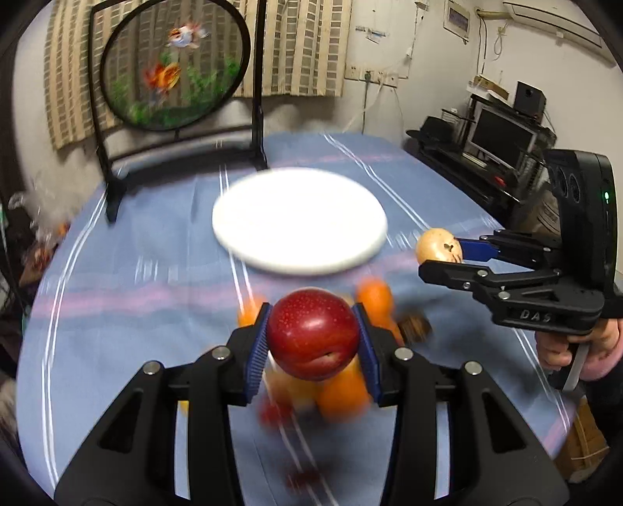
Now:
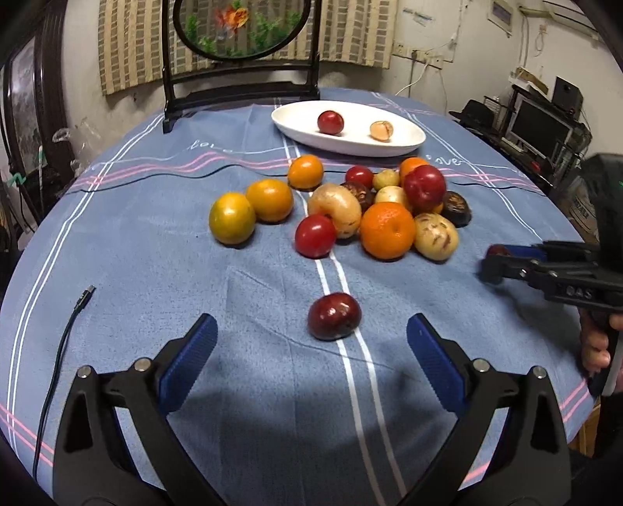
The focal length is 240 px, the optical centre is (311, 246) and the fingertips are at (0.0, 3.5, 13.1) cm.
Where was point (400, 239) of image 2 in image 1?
[351, 395]
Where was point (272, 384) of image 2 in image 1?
out of view
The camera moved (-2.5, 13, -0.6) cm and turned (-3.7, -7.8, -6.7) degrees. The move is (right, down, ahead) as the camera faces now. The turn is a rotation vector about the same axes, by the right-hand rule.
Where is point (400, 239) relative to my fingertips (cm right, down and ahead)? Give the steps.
In image 1: (351, 395)
Lens distortion: too large to triangulate
Depth ≈ 16.9 cm
Right of the camera ≈ 6.6 cm
Down from the camera ≈ -0.5 cm
From the fingertips = (right, down, depth) - fingertips = (6.6, -0.5, 16.9) - (0.0, 3.5, 13.1) = (6.6, -4.0, 3.8) cm
Between the fingers? no
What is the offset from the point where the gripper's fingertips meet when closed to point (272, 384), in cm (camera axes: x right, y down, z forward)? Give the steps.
In image 1: out of view, so can't triangulate
Depth ≈ 11.3 cm
Right of the camera ≈ -2.1 cm
Down from the camera ≈ 7.5 cm
From the fingertips = (right, down, depth) - fingertips = (-2.1, 7.5, 11.3) - (0.0, 3.5, 13.1) = (-2.1, 4.0, -1.8) cm
Between the fingers? no
